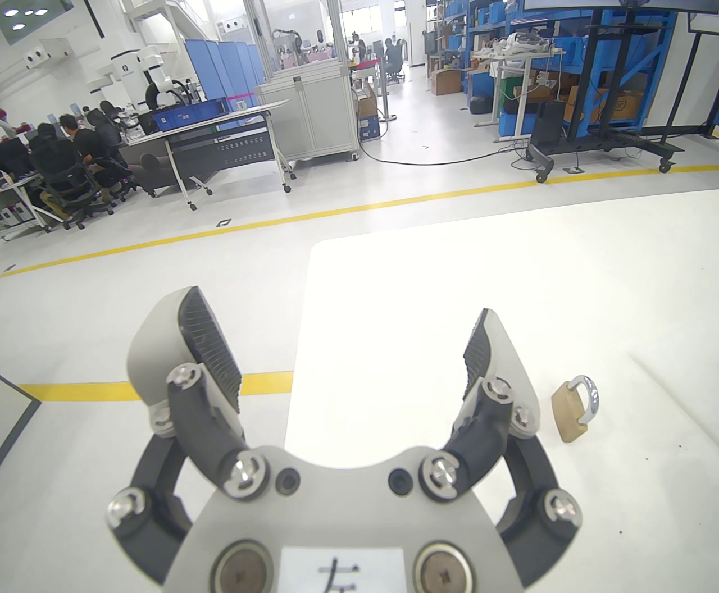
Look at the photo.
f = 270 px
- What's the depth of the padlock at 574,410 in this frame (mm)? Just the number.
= 235
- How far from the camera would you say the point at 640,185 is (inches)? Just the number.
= 66.4
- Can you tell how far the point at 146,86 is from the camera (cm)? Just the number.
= 283.2
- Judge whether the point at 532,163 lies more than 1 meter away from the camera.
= Yep
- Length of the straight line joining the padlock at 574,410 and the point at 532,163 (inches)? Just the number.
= 105.6
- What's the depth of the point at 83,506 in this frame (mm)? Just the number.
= 880
